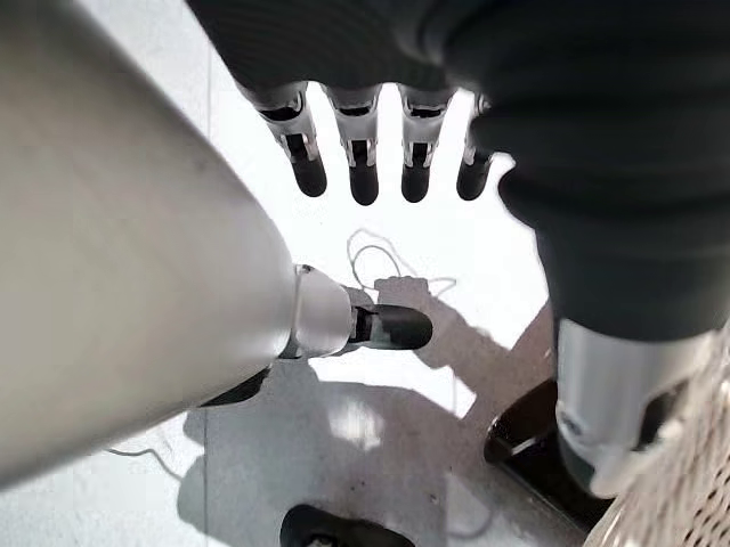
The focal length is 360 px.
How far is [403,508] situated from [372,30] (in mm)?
570

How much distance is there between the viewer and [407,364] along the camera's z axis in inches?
21.14

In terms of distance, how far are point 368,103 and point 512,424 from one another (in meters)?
0.48

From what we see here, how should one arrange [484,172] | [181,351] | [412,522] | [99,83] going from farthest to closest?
[412,522], [484,172], [181,351], [99,83]

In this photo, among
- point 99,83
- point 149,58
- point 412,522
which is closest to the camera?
point 99,83

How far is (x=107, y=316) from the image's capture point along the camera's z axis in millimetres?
81

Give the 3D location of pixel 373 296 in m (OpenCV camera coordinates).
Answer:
(0.002, 0.005, 0.553)

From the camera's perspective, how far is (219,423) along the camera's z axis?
0.54 meters

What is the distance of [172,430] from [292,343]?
0.41 meters

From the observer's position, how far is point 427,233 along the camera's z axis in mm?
561

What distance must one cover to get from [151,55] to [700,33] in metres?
0.82

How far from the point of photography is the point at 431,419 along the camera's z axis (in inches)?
20.64

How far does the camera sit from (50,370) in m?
0.07

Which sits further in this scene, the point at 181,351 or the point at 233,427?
the point at 233,427

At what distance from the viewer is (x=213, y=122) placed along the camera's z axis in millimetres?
603

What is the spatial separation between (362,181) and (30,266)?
0.442 ft

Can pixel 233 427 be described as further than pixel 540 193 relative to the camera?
Yes

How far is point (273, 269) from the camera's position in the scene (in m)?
0.16

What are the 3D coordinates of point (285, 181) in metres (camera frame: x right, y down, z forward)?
(-0.141, -0.183, 0.584)

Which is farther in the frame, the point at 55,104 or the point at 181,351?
the point at 181,351

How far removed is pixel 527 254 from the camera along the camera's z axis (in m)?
0.55

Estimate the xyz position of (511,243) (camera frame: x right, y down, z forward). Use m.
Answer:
(0.214, -0.077, 0.550)

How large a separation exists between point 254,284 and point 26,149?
0.08 meters
